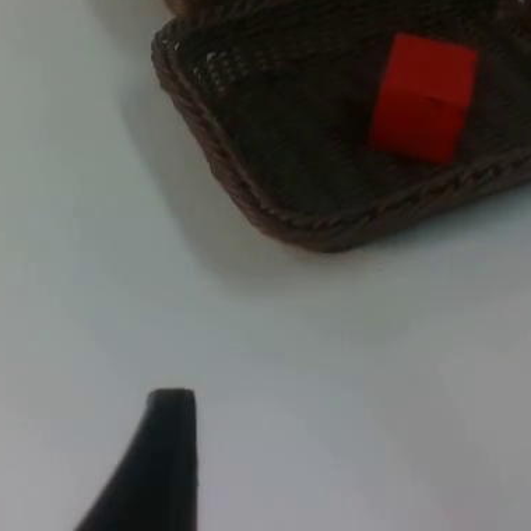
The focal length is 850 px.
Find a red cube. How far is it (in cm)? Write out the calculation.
Pixel: (428, 87)
Opposite edges: (411, 157), (438, 41)
Apparent span = √((438 - 411)² + (157 - 41)²) = 119 px
True span ≈ 6.9 cm
Depth = focal length · true span / apparent span = 850 · 6.9 / 119 = 49.3 cm
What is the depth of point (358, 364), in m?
0.44
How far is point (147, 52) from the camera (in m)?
0.61
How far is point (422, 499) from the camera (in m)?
0.40
